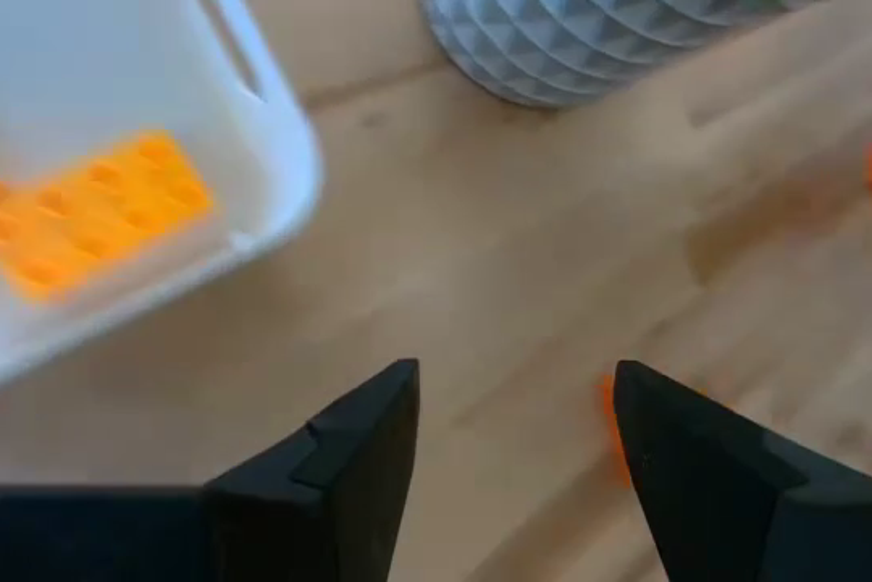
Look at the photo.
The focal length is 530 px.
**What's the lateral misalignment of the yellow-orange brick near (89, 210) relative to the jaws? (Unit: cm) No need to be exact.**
left by 14 centimetres

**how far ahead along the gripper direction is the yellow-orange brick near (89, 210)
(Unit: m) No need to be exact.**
0.07 metres

